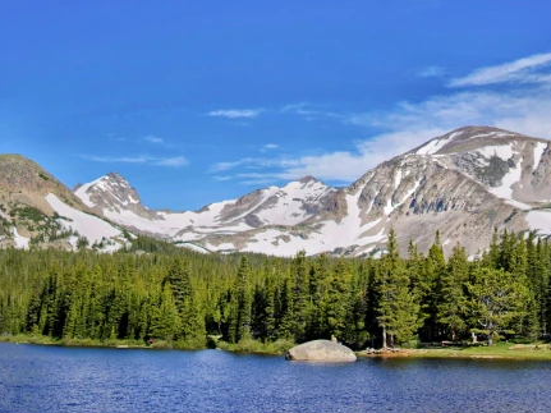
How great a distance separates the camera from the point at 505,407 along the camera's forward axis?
2329 inches

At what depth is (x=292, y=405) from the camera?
203 feet

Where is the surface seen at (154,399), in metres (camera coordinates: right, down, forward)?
(-9.40, 15.08, 66.36)

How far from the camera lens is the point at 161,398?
221ft

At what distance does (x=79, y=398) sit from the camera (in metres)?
67.0

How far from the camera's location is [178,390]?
7341 cm

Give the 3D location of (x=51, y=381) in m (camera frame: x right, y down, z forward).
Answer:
(-20.93, 16.52, 80.93)

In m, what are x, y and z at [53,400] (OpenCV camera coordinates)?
(-16.73, 14.74, 65.05)

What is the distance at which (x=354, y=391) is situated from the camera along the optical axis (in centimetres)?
7062

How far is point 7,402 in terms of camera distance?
63.9 m

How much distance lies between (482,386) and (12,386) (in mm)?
41230

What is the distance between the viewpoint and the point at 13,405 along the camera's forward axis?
2437 inches

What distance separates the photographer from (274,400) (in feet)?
213
